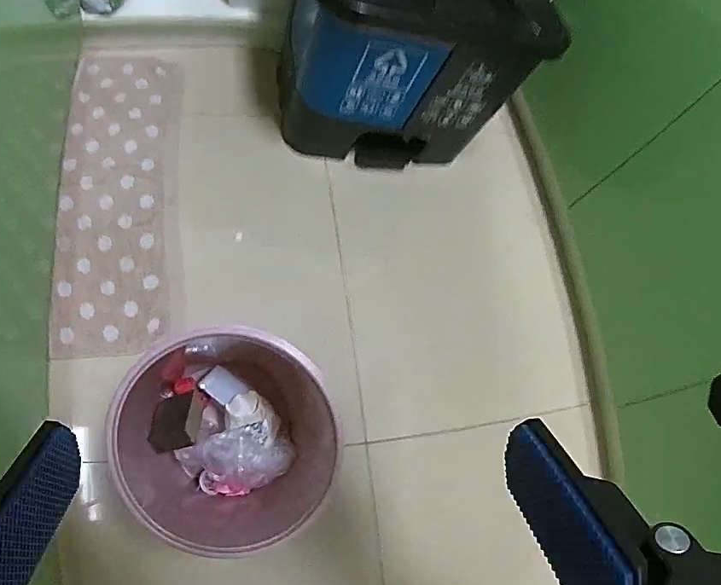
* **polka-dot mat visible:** true
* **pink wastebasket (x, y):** [228, 453]
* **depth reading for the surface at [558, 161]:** 1000mm
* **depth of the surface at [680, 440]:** 723mm
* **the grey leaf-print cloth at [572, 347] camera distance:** not in this picture
